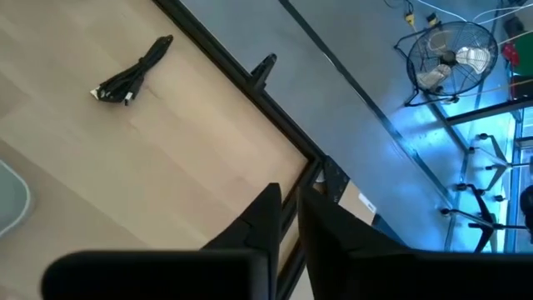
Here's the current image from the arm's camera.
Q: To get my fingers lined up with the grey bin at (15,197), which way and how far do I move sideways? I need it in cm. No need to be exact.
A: 20cm left
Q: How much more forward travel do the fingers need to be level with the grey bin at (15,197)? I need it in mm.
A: 81mm
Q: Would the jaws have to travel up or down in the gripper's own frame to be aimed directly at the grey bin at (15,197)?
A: down
